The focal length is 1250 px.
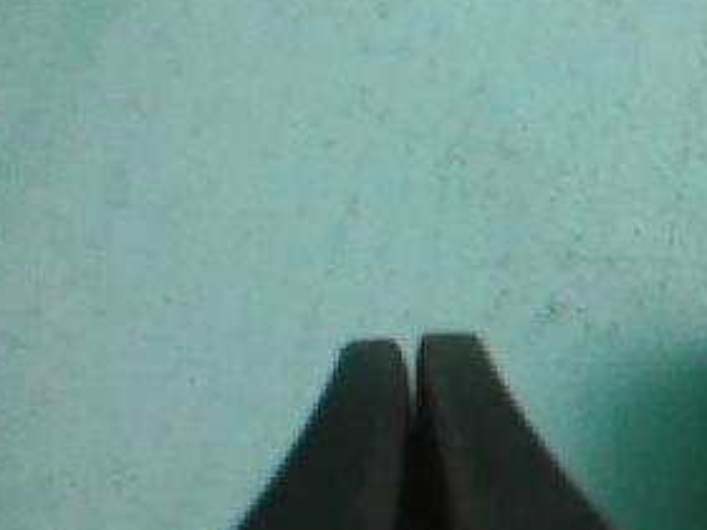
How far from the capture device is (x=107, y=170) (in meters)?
0.210

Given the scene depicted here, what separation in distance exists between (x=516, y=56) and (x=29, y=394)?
0.395ft

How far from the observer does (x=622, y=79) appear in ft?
0.900

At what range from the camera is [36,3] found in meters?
0.207

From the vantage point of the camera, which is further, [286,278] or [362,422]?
[286,278]

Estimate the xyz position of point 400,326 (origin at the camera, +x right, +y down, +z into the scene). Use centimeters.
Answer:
(0.9, 1.1, 23.7)

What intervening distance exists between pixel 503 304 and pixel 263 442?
2.28 inches

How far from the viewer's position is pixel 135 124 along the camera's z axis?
0.213m

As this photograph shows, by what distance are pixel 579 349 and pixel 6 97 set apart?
0.125m

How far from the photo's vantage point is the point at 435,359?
0.368 ft

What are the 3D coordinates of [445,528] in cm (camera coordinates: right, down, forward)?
(0.7, 1.8, 9.1)

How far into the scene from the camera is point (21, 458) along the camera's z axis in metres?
0.199

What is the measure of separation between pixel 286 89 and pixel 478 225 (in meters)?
0.048

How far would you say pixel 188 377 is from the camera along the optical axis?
8.43 inches

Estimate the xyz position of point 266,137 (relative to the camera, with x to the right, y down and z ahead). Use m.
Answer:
(-0.016, -0.023, 0.227)

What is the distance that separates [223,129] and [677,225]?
0.368 feet

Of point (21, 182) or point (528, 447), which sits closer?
point (528, 447)

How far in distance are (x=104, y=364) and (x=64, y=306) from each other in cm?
1.1

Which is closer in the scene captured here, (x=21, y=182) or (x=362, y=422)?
(x=362, y=422)

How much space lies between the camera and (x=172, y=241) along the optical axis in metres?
0.215

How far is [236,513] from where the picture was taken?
0.217 metres
